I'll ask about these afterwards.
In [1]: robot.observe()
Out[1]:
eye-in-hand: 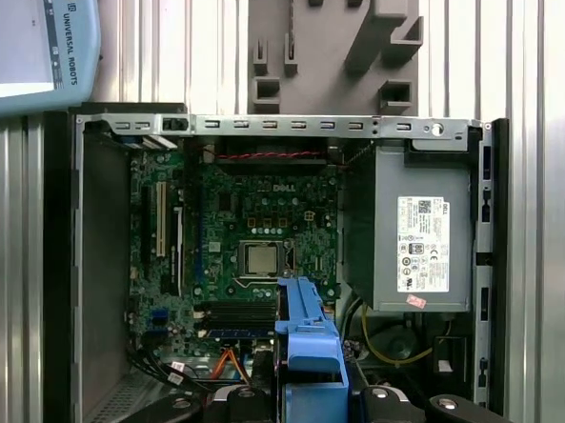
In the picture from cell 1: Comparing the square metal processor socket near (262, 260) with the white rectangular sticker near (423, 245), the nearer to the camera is the white rectangular sticker.
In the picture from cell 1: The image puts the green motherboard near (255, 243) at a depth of 0.44 m.
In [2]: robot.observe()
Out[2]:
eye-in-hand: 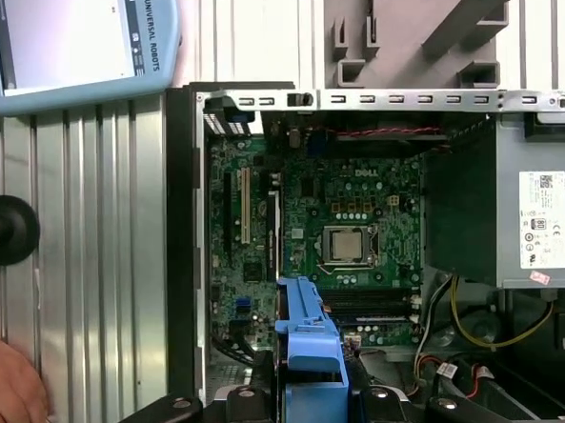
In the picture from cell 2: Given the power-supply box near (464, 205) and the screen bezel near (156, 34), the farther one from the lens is the screen bezel.
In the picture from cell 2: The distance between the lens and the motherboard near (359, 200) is 0.44 m.
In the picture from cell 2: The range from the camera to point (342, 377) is 0.13 m.
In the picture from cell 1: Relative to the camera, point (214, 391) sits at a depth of 0.38 m.
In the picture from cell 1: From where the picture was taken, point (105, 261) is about 0.36 m away.
